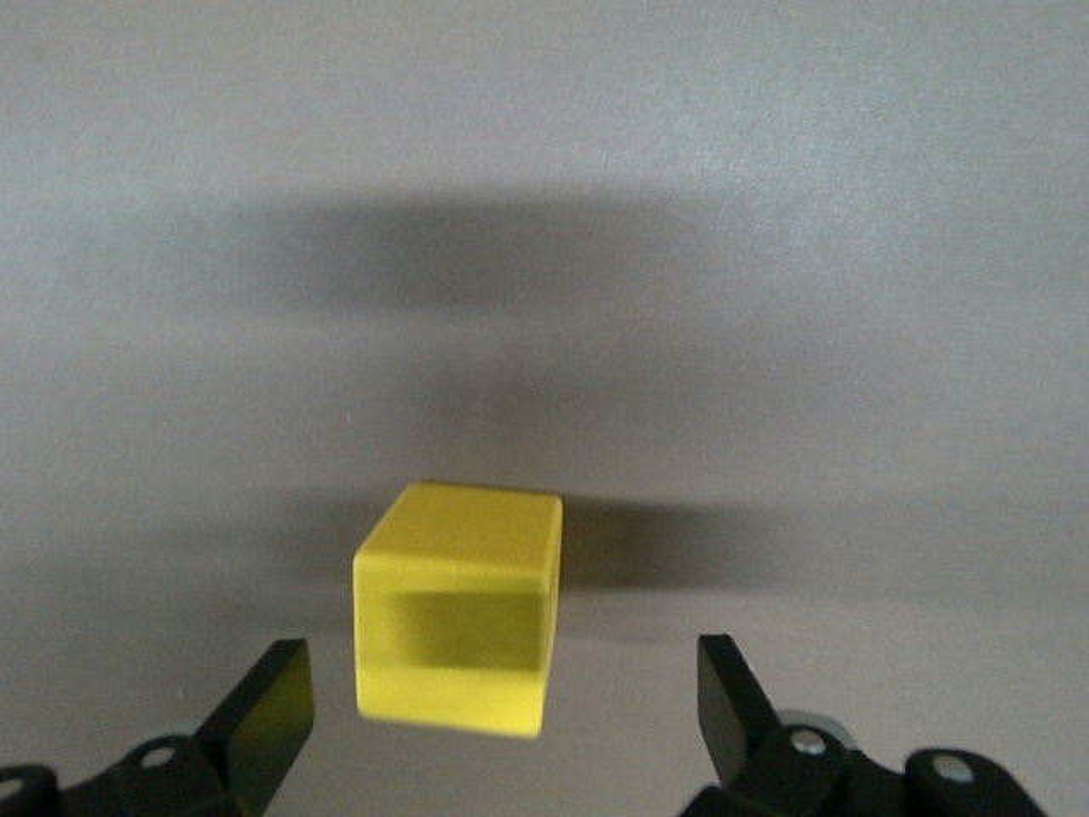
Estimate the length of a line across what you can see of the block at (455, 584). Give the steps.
Actual span ≈ 6.9 cm
Opposite edges: (440, 726), (466, 486)
Apparent span = √((466 - 440)² + (726 - 486)²) = 241 px
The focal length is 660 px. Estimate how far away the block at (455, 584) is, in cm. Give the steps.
Depth = focal length × actual span / apparent span = 660 × 6.9 / 241 = 18.9 cm
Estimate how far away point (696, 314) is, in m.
0.189
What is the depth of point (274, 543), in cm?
22.3
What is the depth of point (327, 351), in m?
0.203
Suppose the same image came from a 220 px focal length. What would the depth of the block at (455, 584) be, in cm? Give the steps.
Depth = focal length × actual span / apparent span = 220 × 6.9 / 241 = 6.3 cm
